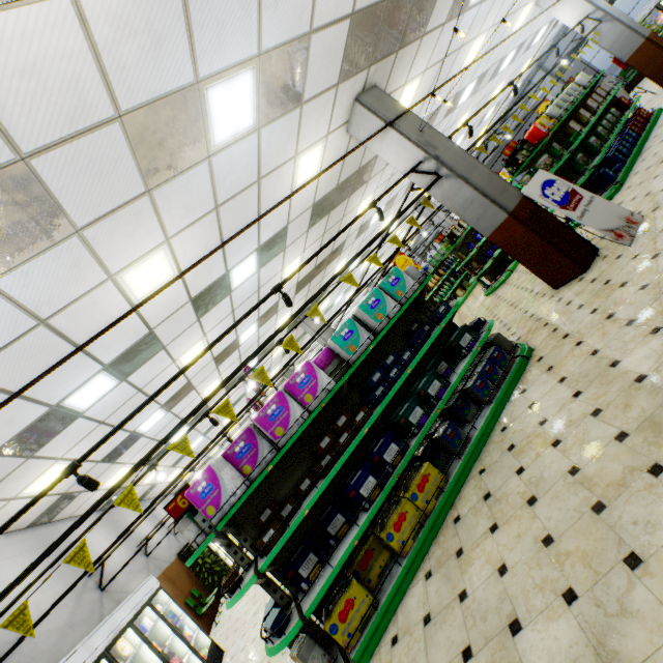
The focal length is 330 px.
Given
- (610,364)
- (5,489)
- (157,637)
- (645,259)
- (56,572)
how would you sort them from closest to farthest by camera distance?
(610,364), (645,259), (5,489), (157,637), (56,572)

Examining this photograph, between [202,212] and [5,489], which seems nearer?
[202,212]

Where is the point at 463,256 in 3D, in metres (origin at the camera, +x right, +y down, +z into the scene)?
(4.26, -2.42, 10.68)

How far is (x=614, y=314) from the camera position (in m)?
3.88

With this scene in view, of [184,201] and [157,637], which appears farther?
[157,637]

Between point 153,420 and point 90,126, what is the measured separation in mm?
7817

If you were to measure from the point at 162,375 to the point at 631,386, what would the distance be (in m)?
7.89

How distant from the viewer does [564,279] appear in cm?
578

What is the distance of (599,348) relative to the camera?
12.0 feet

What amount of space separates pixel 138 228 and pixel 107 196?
2.08 ft

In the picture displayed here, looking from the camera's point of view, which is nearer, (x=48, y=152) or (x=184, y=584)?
(x=48, y=152)

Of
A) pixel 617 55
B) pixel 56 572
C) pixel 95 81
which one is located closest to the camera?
pixel 95 81

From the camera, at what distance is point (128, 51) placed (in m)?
2.73

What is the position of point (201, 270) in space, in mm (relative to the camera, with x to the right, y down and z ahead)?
(-2287, -1066, 5832)

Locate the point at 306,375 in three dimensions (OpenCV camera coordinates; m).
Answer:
(-0.32, 0.55, 4.17)

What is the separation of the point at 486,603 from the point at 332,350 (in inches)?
131

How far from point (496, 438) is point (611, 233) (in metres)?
3.56

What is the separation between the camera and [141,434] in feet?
29.3

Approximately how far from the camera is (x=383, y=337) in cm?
522

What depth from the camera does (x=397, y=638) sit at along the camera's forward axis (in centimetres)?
306

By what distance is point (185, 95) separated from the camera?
3393 mm

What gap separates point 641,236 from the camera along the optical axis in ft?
15.4

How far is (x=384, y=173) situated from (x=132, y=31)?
8.77m
